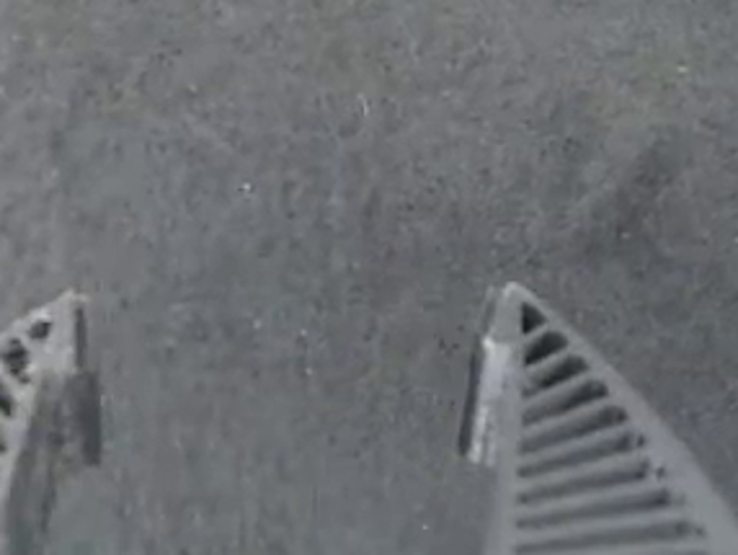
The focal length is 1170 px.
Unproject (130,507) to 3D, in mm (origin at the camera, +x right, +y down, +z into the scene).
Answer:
(-35, 34, 172)

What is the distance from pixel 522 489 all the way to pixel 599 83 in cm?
9.4

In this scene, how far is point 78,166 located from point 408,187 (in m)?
0.052

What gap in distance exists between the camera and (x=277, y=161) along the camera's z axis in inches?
7.13

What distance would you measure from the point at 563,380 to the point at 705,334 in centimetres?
6.0

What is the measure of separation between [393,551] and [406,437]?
0.052 feet

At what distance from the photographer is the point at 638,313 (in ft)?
0.582

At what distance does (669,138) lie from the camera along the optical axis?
0.596 feet

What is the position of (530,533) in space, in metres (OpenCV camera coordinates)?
(0.013, 0.020, 0.100)

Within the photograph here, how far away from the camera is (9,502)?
98 millimetres

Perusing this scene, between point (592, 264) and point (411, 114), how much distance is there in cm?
3.5

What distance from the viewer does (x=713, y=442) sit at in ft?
0.572

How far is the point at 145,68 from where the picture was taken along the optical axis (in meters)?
0.184

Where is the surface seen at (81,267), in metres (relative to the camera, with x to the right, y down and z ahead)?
(-0.044, -0.001, 0.178)

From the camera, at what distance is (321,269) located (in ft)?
0.585

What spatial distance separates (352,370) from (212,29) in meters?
0.059

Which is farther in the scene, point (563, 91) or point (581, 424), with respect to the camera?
point (563, 91)

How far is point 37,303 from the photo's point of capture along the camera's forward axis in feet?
0.582

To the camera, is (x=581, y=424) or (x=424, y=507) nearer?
(x=581, y=424)

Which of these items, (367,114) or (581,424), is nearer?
(581,424)

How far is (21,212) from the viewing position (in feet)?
0.590
